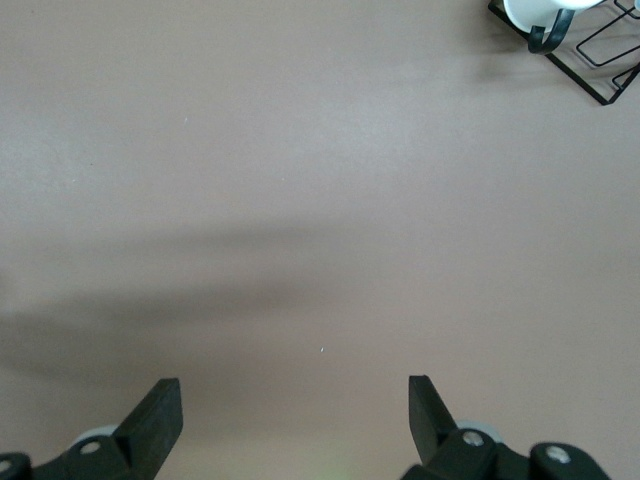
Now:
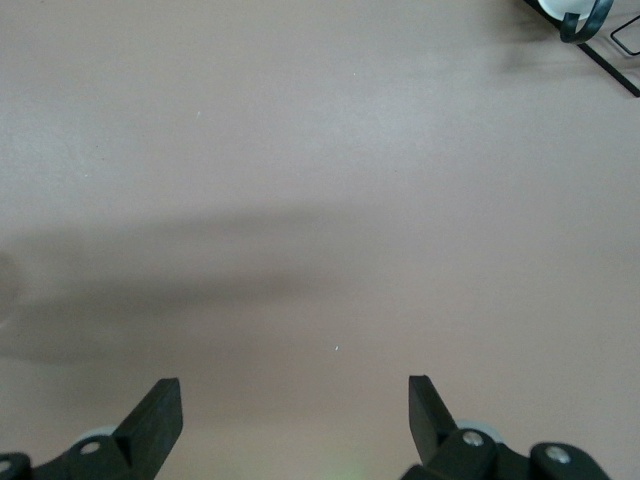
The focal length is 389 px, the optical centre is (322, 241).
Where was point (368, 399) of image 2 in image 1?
[354, 400]
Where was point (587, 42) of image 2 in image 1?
[553, 53]
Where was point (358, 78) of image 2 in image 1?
[340, 86]
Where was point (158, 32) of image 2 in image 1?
[146, 42]
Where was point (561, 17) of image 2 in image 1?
[528, 30]
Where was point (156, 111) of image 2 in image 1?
[144, 117]
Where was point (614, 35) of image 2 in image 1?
[579, 47]
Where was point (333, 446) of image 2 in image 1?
[320, 449]
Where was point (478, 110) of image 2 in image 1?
[455, 117]
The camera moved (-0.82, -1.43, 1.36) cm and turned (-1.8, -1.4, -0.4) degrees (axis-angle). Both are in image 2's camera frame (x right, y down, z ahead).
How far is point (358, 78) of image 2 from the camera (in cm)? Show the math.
In image 1: (340, 86)
Lens distortion: small
Without the rotation = (340, 86) rotated by (1.8, 1.4, 0.4) degrees = (351, 72)
Shift in x = 351 - 358 = -7 px, too small to triangulate
Depth by eye ~ 51.1 cm
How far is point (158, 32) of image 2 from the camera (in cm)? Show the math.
In image 1: (146, 42)
Lens distortion: small
Without the rotation = (146, 42) rotated by (1.8, 1.4, 0.4) degrees = (156, 27)
Shift in y = 27 - 32 = -5 px, too small to triangulate
Depth by eye ~ 50.2 cm
